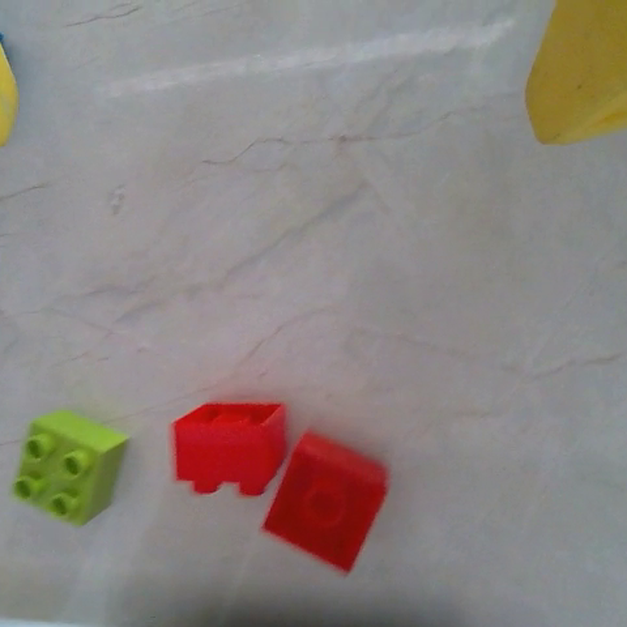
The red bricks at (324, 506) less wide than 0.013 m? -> no
